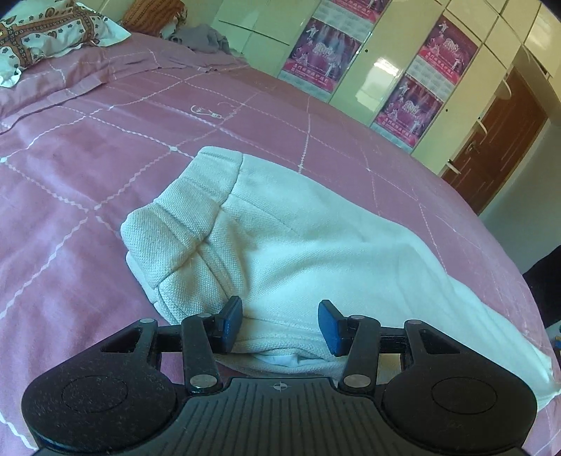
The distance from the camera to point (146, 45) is 0.466 metres.
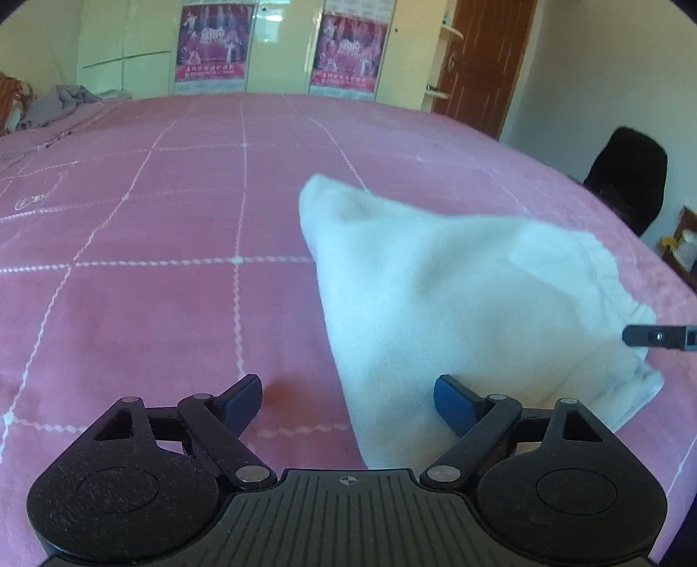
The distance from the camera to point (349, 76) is 1.541 metres.
